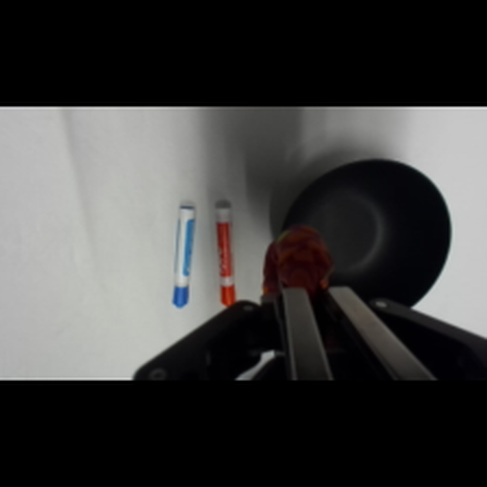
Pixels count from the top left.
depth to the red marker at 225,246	301 mm
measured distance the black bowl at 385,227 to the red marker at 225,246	190 mm
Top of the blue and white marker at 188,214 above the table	16 mm
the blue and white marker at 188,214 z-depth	290 mm
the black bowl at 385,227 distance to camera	310 mm
